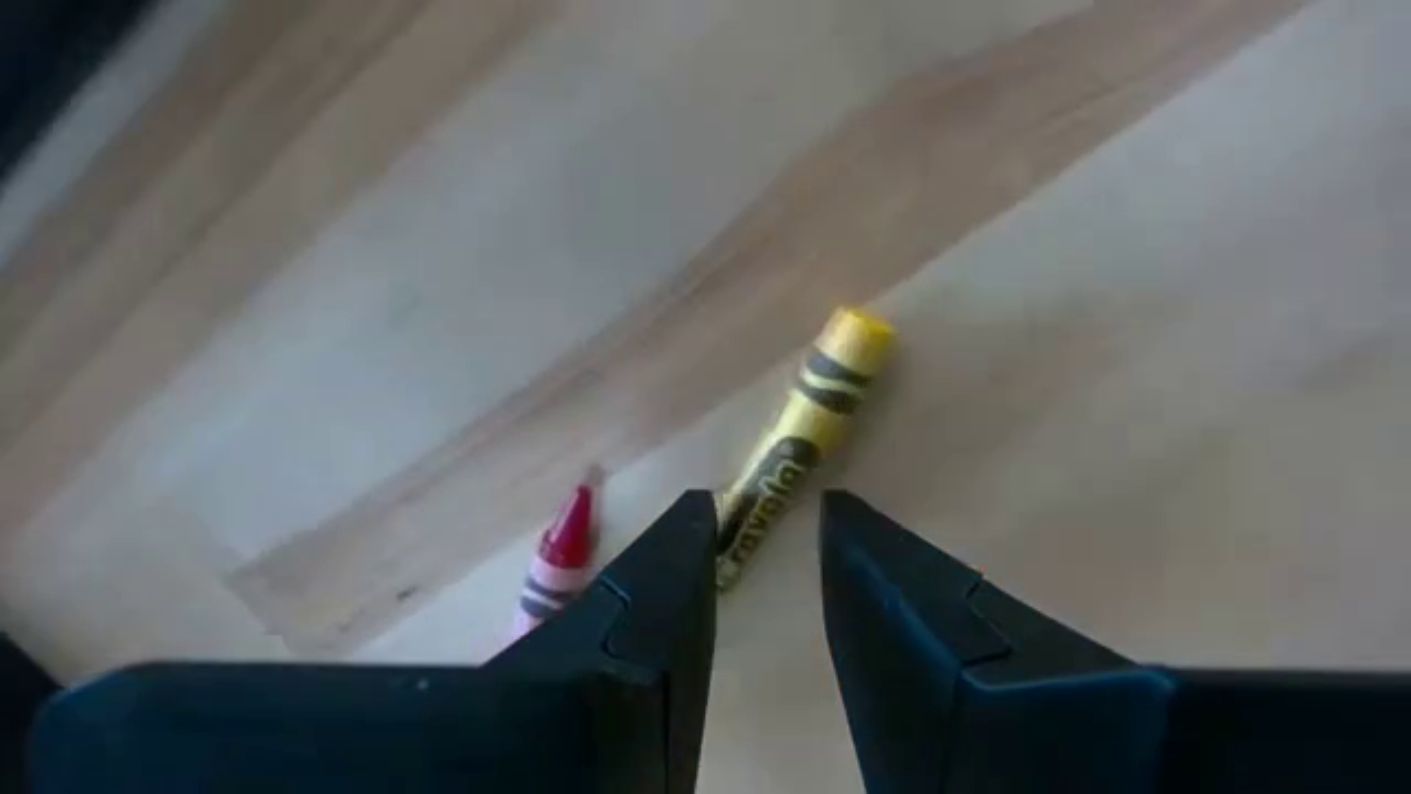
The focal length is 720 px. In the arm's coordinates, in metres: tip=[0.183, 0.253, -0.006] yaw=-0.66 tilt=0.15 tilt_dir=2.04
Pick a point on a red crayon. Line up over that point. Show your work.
Red crayon: at (556, 554)
Going straight down, the gripper lands at: (776, 524)
Gap right in the picture ≈ -0.037 m
Gap up in the picture ≈ -0.008 m
Picture right, in the arm's axes = (cos(yaw), sin(yaw)) = (cos(-0.66), sin(-0.66)) = (0.790, -0.613)
Picture up, in the arm's axes = (-sin(yaw), cos(yaw)) = (0.613, 0.790)
Move = gap right × picture right + gap up × picture up = -0.037 × (0.790, -0.613) + (-0.008) × (0.613, 0.790) = (-0.034, 0.016) m
New position = tip + move = (0.183, 0.253) + (-0.034, 0.016) = (0.149, 0.269) m
Distance to move = √((-0.034)² + 0.016²) = 0.038 m
Lined up before moving (within 0.02 m)? 0.038 ≥ 0.02, so no
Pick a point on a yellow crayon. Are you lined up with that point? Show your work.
Yellow crayon: at (814, 409)
Going straight down, the gripper lands at: (776, 524)
Gap right in the picture ≈ 0.004 m
Gap up in the picture ≈ 0.019 m
Picture right, in the arm's axes = (cos(yaw), sin(yaw)) = (cos(-0.66), sin(-0.66)) = (0.790, -0.613)
Picture up, in the arm's axes = (-sin(yaw), cos(yaw)) = (0.613, 0.790)
Move = gap right × picture right + gap up × picture up = 0.004 × (0.790, -0.613) + 0.019 × (0.613, 0.790) = (0.015, 0.013) m
New position = tip + move = (0.183, 0.253) + (0.015, 0.013) = (0.198, 0.266) m
Distance to move = √(0.015² + 0.013²) = 0.01985 m
Lined up (within 0.02 m)? 0.01985 < 0.02, so yes
